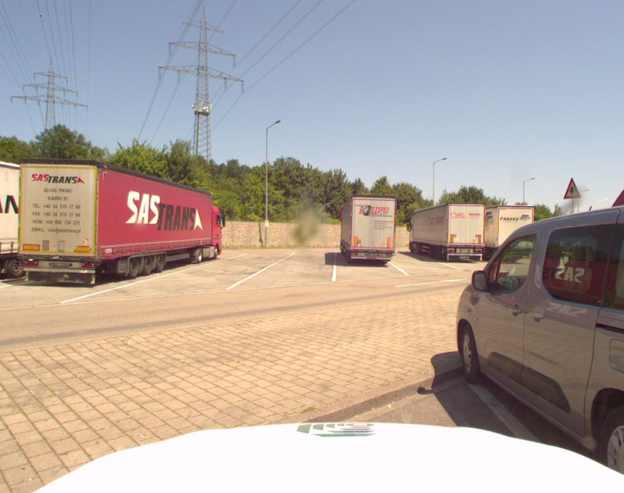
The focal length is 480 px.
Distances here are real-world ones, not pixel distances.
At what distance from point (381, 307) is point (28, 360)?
647cm

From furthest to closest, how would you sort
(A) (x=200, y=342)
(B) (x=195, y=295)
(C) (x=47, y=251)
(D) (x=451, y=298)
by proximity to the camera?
(C) (x=47, y=251) > (B) (x=195, y=295) > (D) (x=451, y=298) > (A) (x=200, y=342)

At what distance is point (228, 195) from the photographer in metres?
50.3

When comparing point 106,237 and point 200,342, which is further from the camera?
point 106,237

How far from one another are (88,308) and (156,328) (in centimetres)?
405

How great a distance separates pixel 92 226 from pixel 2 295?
301 cm

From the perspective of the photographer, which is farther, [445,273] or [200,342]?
[445,273]

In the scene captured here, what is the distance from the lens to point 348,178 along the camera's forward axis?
6392cm

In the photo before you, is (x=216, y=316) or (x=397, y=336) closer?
(x=397, y=336)

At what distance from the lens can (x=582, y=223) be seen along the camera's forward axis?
10.2 ft

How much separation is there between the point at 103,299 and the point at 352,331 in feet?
28.4

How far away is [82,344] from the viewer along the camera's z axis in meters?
6.53

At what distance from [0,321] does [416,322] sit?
317 inches

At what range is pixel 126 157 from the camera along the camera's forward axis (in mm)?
42367

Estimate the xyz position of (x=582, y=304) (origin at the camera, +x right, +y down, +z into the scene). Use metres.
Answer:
(1.71, 0.36, 2.93)

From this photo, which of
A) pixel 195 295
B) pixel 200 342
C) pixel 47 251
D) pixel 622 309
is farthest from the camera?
pixel 47 251

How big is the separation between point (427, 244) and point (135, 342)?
3668 centimetres

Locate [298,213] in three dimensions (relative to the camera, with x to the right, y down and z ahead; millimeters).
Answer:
(-1454, -3783, 55558)

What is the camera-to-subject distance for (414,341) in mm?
6752

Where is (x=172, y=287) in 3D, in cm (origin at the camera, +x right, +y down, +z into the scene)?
(-463, 135, 1604)

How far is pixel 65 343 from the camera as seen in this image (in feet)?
21.2

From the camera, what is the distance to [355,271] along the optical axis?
23485 millimetres

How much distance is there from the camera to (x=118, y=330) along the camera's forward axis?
27.9 feet
